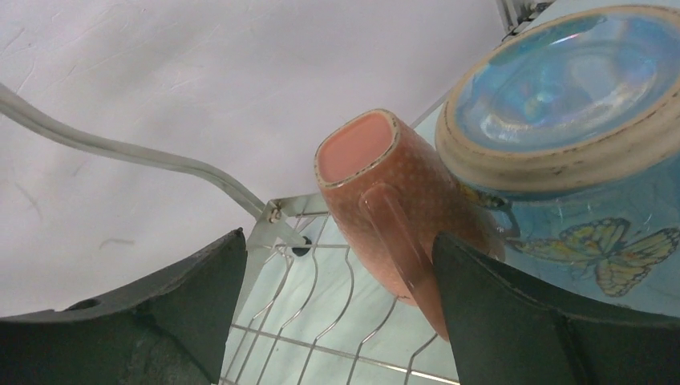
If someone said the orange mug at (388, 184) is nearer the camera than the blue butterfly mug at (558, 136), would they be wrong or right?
wrong
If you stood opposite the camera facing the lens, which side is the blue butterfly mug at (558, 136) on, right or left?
left
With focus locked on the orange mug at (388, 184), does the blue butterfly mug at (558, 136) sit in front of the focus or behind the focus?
in front of the focus
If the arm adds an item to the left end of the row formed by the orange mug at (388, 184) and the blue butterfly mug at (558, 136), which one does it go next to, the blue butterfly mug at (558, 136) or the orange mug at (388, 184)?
the orange mug
